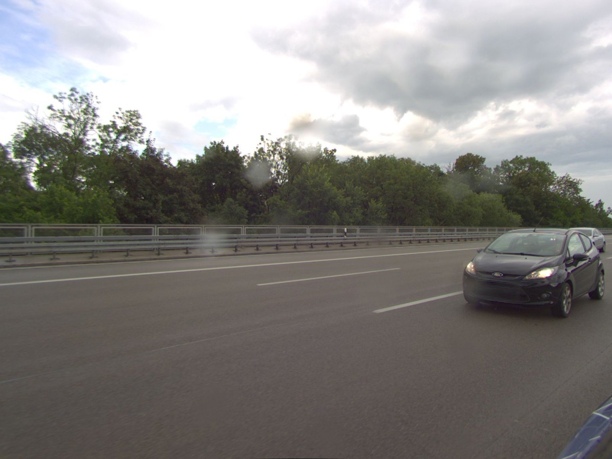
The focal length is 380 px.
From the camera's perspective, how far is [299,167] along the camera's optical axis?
35.2m

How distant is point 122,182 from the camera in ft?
89.9

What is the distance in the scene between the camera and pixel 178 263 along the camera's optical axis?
46.6 feet

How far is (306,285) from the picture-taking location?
931cm

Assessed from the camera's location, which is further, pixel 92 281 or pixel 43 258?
pixel 43 258

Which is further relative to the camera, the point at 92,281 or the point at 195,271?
the point at 195,271

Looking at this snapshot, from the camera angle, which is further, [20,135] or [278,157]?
[20,135]

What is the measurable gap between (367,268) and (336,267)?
1099mm

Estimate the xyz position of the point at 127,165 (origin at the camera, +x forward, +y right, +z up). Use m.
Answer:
(26.29, -12.49, 4.29)

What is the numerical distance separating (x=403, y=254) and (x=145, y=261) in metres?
12.2

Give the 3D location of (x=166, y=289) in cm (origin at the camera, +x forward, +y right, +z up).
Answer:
(849, -313, -130)

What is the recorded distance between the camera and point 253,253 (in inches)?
755

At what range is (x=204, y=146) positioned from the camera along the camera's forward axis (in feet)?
169

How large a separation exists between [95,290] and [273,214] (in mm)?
24224

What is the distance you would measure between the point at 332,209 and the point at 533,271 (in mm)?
24185

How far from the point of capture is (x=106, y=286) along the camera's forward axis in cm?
875

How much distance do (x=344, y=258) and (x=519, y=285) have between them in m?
10.7

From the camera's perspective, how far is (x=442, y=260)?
53.3 ft

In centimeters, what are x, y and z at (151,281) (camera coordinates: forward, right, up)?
(962, -394, -128)

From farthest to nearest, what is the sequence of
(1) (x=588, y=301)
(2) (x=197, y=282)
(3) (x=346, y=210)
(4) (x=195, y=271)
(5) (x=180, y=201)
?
(3) (x=346, y=210)
(5) (x=180, y=201)
(4) (x=195, y=271)
(2) (x=197, y=282)
(1) (x=588, y=301)

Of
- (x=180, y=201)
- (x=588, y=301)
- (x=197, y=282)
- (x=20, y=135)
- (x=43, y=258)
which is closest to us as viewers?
(x=588, y=301)

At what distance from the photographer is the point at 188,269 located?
1220cm

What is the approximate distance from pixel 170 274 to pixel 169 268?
4.67 feet
